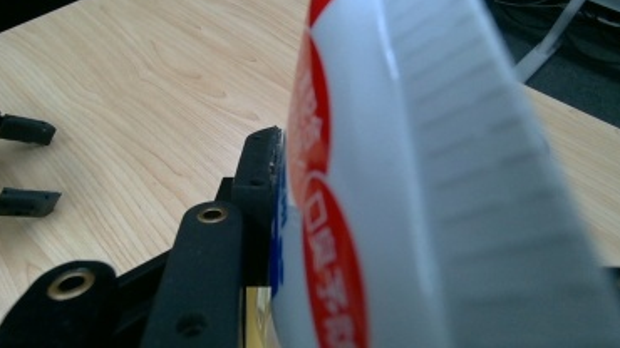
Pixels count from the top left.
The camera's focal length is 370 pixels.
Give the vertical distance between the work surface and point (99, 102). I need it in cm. 0.0 cm
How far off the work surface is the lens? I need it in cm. 27.0 cm
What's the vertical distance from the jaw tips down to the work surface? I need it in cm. 17.7 cm
